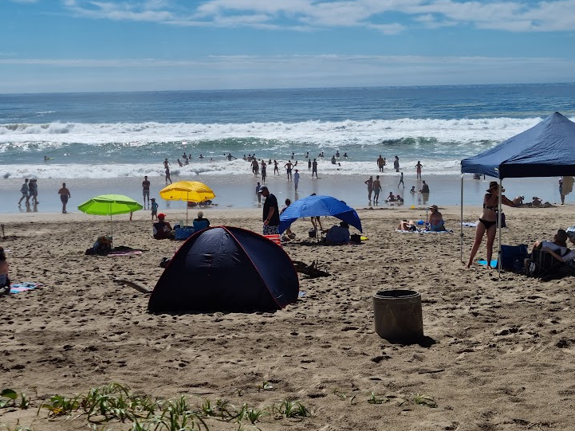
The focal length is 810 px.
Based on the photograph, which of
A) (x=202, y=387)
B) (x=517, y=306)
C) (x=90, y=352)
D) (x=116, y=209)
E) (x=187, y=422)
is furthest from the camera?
(x=116, y=209)

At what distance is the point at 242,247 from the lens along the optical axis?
34.4ft

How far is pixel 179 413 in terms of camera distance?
5165 mm

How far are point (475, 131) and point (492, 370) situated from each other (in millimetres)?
54239

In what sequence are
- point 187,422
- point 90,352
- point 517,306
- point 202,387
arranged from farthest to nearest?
point 517,306
point 90,352
point 202,387
point 187,422

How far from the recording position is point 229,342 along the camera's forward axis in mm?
8757

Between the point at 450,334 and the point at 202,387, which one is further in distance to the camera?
the point at 450,334

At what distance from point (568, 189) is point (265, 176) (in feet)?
42.0

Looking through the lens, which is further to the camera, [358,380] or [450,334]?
[450,334]

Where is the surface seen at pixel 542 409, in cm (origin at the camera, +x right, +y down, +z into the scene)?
(183, 137, 603)

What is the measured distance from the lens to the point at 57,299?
12.0 m

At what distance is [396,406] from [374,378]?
0.88m

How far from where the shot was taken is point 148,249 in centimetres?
1784

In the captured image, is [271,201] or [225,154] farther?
[225,154]

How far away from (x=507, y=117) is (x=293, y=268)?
66433mm

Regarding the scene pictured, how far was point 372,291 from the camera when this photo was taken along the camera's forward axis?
11542 mm

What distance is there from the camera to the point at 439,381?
22.8 ft

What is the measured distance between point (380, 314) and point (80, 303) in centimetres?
488

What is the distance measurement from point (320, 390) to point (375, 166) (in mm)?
36557

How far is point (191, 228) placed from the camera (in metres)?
20.2

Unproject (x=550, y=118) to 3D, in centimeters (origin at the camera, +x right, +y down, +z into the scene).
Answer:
(432, -161, 1329)

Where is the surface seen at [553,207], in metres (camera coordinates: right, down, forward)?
(8.77, -0.30, 27.10)

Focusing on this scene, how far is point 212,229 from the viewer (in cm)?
1052
